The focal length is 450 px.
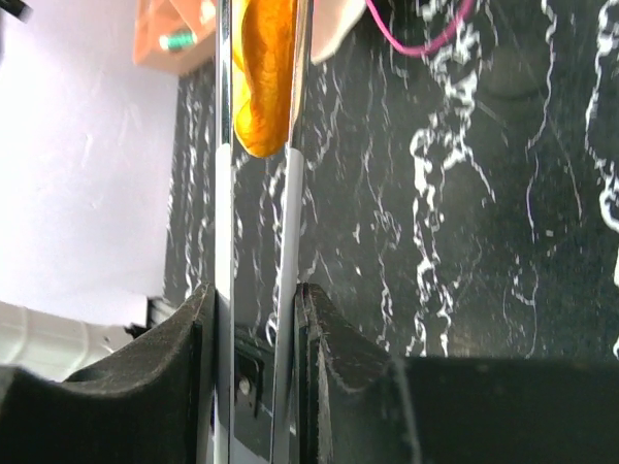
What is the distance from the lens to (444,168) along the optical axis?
34.6cm

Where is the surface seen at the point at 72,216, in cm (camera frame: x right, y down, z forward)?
(-41.3, -2.8, 75.5)

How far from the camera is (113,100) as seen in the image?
783 millimetres

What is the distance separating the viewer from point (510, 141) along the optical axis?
1.006 feet

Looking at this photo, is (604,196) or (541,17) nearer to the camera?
(604,196)

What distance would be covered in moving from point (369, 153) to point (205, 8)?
0.391 metres

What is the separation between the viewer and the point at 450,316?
0.331 metres

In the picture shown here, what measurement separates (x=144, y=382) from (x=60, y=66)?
82.3 cm

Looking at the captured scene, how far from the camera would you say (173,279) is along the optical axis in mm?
770

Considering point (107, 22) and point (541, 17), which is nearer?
point (541, 17)

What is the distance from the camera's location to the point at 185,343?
9.7 cm

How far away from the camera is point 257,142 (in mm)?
139

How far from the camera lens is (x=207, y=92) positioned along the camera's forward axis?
0.709 metres

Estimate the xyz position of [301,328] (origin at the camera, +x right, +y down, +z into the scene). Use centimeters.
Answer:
(-0.2, 2.6, 12.2)

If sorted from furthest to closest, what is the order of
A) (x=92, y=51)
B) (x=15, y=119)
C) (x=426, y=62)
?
(x=92, y=51) > (x=15, y=119) > (x=426, y=62)

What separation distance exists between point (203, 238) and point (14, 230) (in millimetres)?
322

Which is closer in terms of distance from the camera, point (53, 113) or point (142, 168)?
point (53, 113)

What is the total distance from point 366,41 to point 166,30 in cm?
42.2

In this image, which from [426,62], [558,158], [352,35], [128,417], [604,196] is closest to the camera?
[128,417]

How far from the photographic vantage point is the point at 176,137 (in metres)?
0.805

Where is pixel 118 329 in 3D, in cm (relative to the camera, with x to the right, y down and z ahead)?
(-22.1, 11.3, 50.1)

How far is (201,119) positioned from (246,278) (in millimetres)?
301

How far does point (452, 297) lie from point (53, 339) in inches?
14.78
